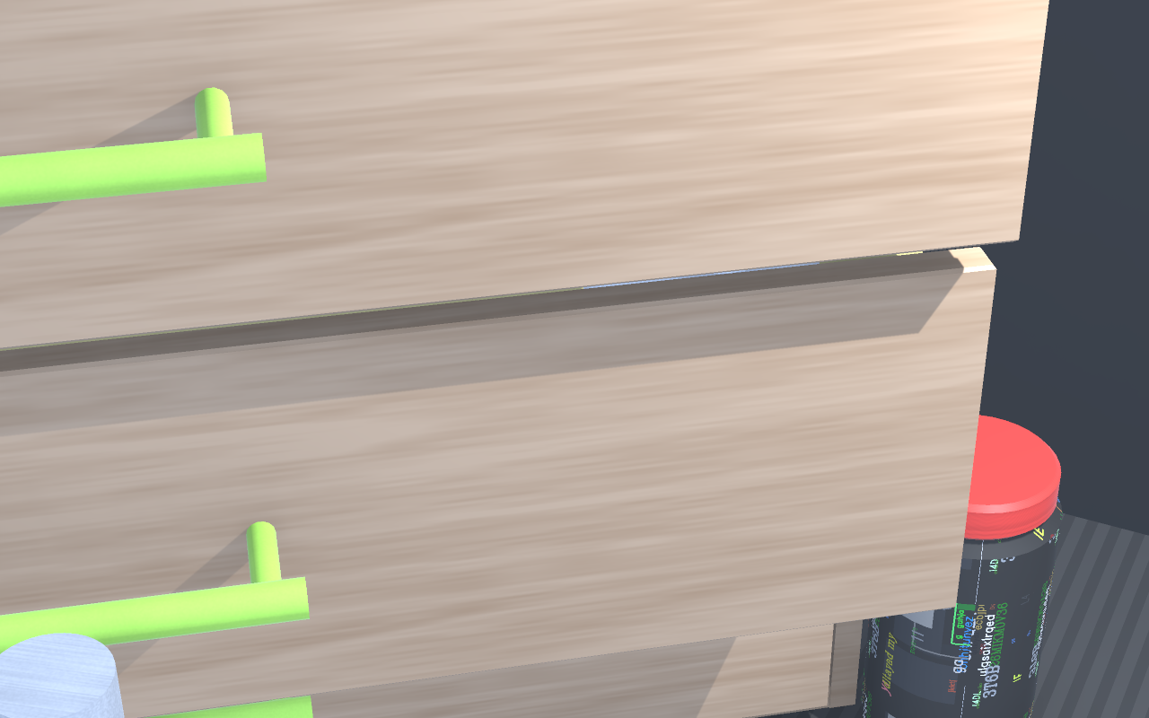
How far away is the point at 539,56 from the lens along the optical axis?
0.478 metres

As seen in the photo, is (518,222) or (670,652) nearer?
(518,222)

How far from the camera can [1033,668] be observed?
74.3 centimetres

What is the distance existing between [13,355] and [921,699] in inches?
14.63

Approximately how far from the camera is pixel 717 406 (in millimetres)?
557

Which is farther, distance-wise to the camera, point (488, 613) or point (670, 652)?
point (670, 652)

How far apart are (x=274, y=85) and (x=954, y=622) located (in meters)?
0.356

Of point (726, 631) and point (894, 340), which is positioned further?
point (726, 631)

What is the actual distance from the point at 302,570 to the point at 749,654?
24.3 centimetres

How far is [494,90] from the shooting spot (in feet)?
1.577

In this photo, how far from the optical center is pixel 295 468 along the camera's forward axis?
0.541 metres

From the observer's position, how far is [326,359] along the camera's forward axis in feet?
1.722

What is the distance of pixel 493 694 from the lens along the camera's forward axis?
737mm

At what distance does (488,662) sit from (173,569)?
98mm

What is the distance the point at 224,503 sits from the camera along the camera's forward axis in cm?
54.2

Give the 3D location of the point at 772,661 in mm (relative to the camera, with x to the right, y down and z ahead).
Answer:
(74, 113, 755)

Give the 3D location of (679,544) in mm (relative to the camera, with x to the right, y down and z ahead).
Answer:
(30, 53, 580)

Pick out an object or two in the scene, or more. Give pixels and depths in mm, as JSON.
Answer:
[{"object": "jar", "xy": [994, 597], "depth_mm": 709}]
